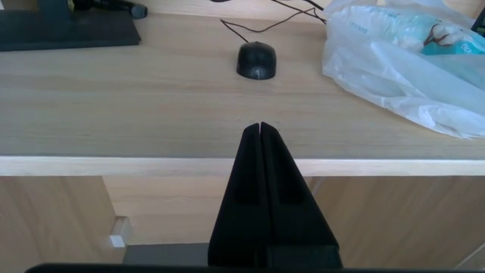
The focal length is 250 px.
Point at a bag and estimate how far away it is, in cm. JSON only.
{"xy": [405, 51], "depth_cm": 25.5}
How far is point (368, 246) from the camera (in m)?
0.627
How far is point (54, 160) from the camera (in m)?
0.180
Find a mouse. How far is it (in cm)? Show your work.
Position in the image: (256, 57)
Opposite edges: (238, 60), (276, 60)
Span in pixels = 276 - 238 = 38 px
Actual span ≈ 5.0 cm
Depth = focal length · actual span / span in pixels = 250 · 5.0 / 38 = 32.9 cm
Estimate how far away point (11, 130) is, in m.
0.200
